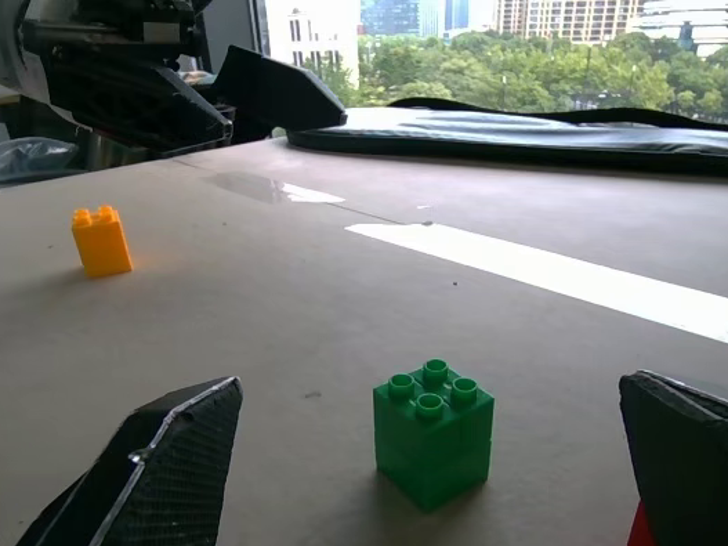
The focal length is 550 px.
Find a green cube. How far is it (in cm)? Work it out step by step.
Pixel: (433, 433)
Opposite edges: (433, 360), (433, 509)
Size in the image = 509 - 360 = 149 px
Actual size ≈ 5.3 cm
Depth = focal length · actual size / size in the image = 550 · 5.3 / 149 = 19.6 cm
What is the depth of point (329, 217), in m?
0.485
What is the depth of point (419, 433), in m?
0.181
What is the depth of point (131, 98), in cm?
21.0
